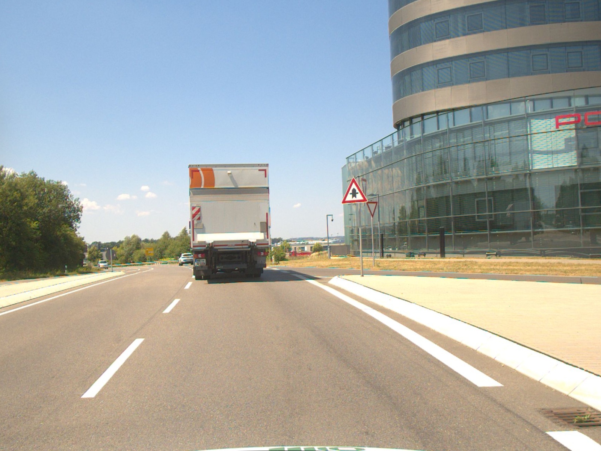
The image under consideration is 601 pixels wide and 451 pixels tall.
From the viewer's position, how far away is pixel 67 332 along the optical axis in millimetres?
9634

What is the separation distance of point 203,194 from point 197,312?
7.34 meters

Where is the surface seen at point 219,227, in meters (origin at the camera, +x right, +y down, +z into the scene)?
(-2.52, 0.08, 18.69)

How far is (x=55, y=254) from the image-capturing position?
256 feet

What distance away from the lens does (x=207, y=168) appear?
735 inches

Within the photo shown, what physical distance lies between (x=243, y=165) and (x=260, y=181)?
701mm

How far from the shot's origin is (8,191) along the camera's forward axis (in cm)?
6060

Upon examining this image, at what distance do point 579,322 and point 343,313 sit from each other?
3.92 meters

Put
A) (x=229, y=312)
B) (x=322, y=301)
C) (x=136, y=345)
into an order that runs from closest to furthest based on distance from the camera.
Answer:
(x=136, y=345) < (x=229, y=312) < (x=322, y=301)

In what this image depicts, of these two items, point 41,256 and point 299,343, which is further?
point 41,256

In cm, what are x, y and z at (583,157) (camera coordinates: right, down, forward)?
(1627, -375, 3534)

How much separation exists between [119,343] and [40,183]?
7120 cm

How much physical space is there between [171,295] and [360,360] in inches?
380

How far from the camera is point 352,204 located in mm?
18506

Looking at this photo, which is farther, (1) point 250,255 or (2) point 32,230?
(2) point 32,230

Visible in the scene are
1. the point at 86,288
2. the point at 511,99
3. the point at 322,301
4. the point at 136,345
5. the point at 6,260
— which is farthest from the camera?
the point at 6,260

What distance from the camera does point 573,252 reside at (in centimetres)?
3587

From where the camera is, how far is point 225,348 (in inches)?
309

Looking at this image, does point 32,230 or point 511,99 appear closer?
point 511,99

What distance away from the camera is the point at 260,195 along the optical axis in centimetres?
1893

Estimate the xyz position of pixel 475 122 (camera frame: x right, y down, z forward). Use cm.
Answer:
(1106, -619, 3861)

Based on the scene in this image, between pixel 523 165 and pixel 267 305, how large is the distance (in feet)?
93.8

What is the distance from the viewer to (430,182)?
4273 cm
